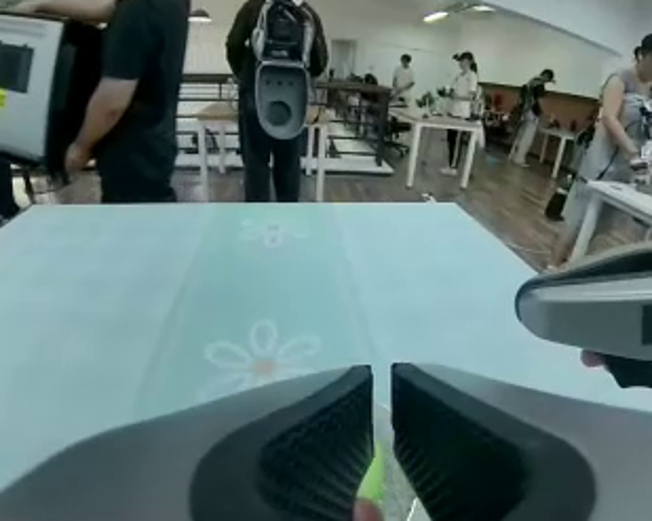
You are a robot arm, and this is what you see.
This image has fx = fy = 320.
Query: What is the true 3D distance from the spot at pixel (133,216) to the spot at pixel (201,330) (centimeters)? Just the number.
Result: 43.2
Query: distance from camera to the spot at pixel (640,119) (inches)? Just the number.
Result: 47.9
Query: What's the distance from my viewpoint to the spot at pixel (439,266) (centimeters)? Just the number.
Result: 57.7
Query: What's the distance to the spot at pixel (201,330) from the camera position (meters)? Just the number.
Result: 0.425
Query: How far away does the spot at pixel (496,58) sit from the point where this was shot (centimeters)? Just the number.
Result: 420.8
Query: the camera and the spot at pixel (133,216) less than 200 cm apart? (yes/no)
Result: Yes.
